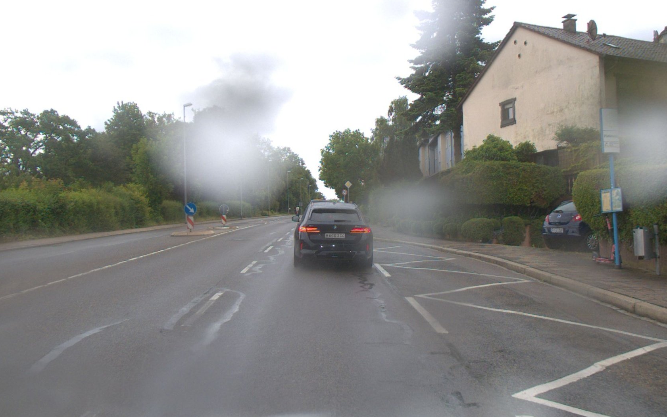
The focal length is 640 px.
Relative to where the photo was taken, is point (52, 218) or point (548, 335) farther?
point (52, 218)

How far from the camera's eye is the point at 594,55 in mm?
26156

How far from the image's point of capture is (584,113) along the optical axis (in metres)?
26.7

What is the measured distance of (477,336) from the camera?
7.39 meters

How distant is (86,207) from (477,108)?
22.6 metres

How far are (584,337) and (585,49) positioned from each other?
870 inches

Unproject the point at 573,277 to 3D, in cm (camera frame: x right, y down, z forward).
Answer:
(460, 126, 1233)

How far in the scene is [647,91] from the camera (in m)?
25.6

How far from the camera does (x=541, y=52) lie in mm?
29026

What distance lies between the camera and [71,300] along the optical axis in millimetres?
9958

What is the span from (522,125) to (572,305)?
858 inches

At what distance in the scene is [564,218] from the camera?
720 inches

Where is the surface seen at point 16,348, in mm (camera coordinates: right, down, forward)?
(-3307, 1387, 6704)

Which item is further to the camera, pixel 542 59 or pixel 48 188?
pixel 48 188

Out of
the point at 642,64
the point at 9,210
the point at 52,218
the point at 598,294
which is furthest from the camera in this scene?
the point at 52,218

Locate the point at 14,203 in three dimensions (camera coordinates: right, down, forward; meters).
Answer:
(-14.27, -0.21, 28.65)

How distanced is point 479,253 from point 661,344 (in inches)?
448

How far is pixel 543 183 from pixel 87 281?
17.8 meters

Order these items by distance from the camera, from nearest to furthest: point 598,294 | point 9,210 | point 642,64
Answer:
point 598,294 < point 642,64 < point 9,210

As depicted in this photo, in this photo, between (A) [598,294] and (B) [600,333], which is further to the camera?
(A) [598,294]

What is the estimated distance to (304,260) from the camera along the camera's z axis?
1417 cm

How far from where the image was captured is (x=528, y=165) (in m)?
24.4

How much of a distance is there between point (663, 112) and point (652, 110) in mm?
393
